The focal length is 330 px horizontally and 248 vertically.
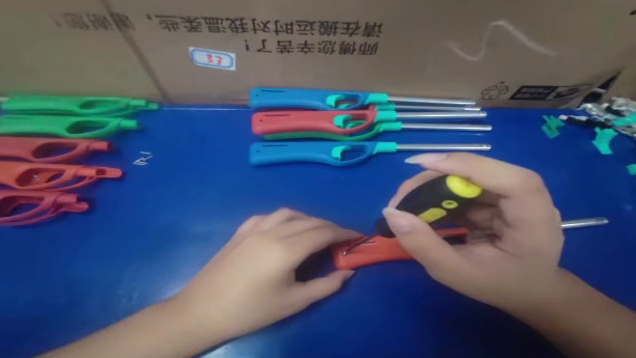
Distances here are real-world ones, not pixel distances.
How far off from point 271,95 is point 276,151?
0.288 ft

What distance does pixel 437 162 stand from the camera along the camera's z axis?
0.144 meters

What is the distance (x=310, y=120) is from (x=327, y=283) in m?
0.214

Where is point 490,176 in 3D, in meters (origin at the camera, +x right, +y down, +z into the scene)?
(0.072, -0.001, 0.138)

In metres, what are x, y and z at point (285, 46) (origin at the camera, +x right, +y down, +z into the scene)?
(-0.030, -0.168, 0.326)

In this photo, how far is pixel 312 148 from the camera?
1.160 ft

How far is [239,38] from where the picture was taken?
0.318 metres

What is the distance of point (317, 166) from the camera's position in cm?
35.3

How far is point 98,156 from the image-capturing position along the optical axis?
0.351 m

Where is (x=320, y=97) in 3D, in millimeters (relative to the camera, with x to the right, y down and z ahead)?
(3, -120, 376)

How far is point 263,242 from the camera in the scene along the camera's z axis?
0.760 ft

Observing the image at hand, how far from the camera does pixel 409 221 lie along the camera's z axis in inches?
6.39

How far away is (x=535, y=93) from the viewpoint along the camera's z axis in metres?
0.399

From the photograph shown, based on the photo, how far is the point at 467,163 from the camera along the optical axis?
0.141 m
